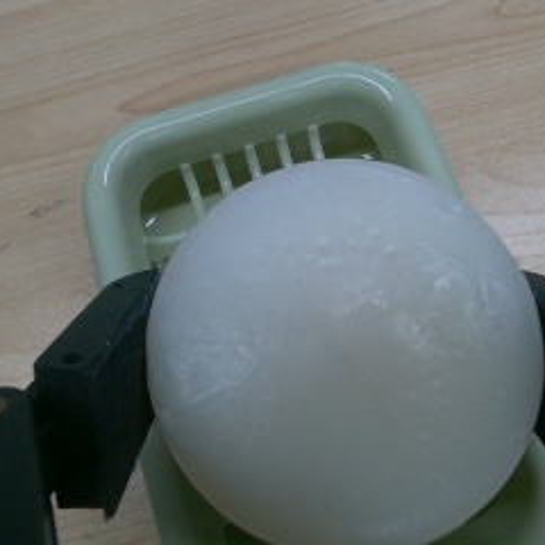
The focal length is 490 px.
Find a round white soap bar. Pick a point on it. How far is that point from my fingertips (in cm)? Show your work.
Where the fingertips would meet: pixel (321, 305), depth ≈ 11.4 cm
Round white soap bar: pixel (344, 348), depth ≈ 6.8 cm
Forward = object depth - fingertip depth = 6.8 - 11.4 = -4.6 cm
Right of the fingertips ≈ -0.1 cm
Down from the fingertips ≈ 0.3 cm
Total distance = √(forward² + right² + down²) = √((-4.6)² + (-0.1)² + 0.3²) = 4.6 cm
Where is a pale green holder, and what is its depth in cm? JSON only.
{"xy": [337, 110], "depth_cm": 12.5}
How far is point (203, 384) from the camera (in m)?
0.07
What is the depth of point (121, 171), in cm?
11.9
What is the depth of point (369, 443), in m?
0.07
